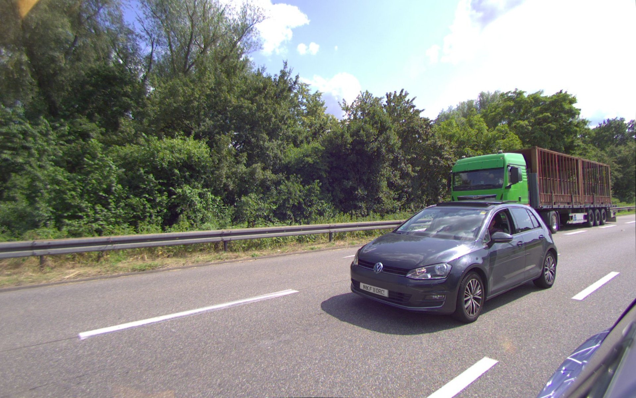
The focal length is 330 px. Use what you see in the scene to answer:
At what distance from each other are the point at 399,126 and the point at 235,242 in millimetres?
14829

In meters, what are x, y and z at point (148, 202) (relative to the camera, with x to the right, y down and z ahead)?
(-5.86, 0.25, 11.64)

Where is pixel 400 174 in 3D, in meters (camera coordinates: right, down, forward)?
(5.97, -1.40, 22.69)

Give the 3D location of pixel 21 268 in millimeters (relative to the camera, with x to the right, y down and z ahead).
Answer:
(-6131, 1486, 6897)

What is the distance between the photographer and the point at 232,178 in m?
14.4

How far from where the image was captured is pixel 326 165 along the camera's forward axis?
16098mm

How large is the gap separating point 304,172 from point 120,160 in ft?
26.0

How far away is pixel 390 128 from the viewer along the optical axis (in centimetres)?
1963

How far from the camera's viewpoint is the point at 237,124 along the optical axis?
16.4m

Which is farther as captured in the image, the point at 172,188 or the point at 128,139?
the point at 128,139

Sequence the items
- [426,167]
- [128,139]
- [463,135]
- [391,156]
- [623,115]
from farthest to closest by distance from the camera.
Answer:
[623,115] > [463,135] > [426,167] > [391,156] > [128,139]

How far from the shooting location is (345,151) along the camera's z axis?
1640 cm

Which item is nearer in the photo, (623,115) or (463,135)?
(463,135)

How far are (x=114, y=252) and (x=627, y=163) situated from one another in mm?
65443

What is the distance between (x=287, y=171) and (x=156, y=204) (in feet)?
25.0

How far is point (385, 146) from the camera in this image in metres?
17.5

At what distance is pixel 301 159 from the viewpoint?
17230mm

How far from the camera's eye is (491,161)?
43.7 feet

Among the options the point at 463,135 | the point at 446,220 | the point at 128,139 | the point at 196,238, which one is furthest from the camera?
the point at 463,135

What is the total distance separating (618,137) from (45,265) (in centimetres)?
7661

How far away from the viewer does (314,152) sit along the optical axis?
54.3ft

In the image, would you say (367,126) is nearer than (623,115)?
Yes

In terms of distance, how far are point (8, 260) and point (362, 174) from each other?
14155 millimetres
